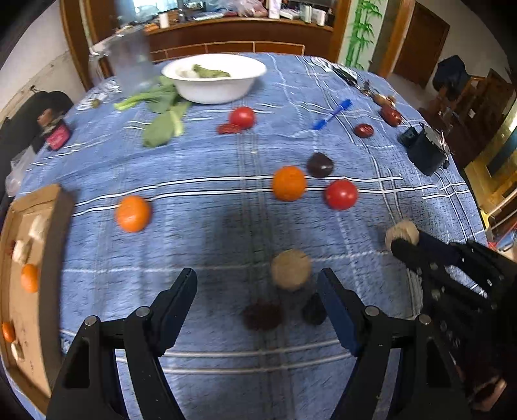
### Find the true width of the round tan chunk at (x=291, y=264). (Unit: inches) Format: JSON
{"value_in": 1.1}

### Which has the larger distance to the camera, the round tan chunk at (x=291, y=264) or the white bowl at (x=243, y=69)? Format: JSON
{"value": "white bowl"}

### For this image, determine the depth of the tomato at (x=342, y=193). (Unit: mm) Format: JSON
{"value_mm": 161}

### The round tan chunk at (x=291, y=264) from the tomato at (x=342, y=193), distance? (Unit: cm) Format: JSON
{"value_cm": 7.8}

